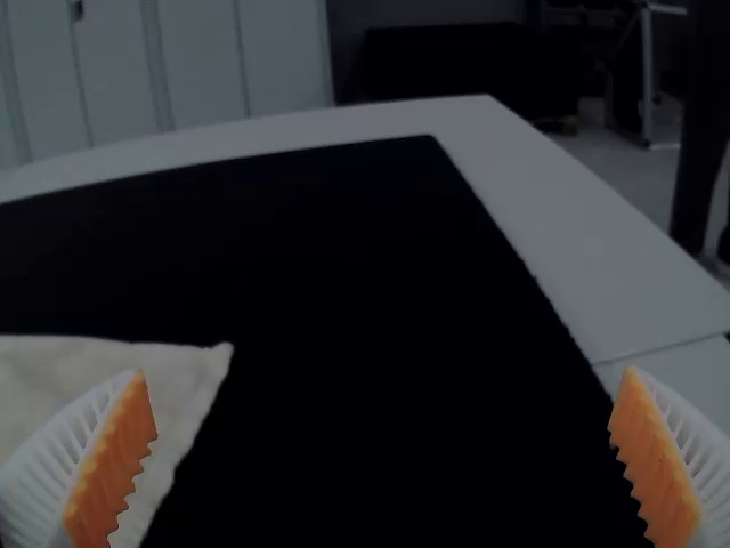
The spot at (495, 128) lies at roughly 3.1ft from the camera.
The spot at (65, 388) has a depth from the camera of 1.4ft.
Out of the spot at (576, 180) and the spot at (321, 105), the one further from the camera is the spot at (321, 105).
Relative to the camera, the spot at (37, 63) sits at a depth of 9.6ft.
